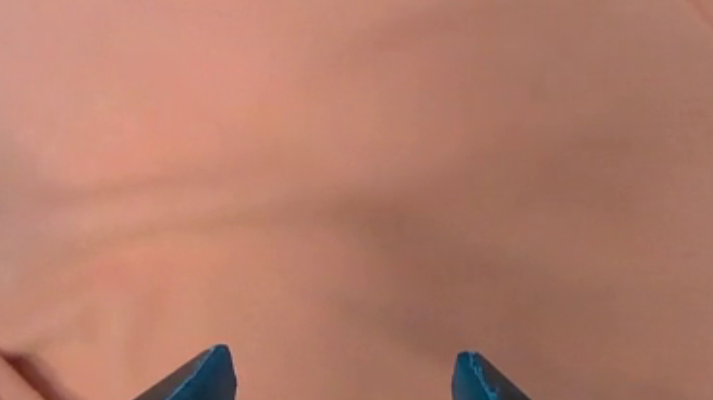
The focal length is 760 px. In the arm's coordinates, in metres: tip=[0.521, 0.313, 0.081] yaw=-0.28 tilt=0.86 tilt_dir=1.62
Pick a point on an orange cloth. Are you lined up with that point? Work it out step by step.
Orange cloth: at (596, 100)
Spot straight below the gripper: (420, 333)
Gap right in the image ≈ 0.044 m
Gap up in the image ≈ 0.058 m
Image right, in the arm's axes = (cos(yaw), sin(yaw)) = (cos(-0.28), sin(-0.28)) = (0.961, -0.276)
Image up, in the arm's axes = (-sin(yaw), cos(yaw)) = (0.276, 0.961)
Move = gap right × image right + gap up × image up = 0.044 × (0.961, -0.276) + 0.058 × (0.276, 0.961) = (0.058, 0.044) m
New position = tip + move = (0.521, 0.313) + (0.058, 0.044) = (0.579, 0.357) m
Length of the move = √(0.058² + 0.044²) = 0.073 m
Lined up (within 0.02 m)? 0.073 ≥ 0.02, so no
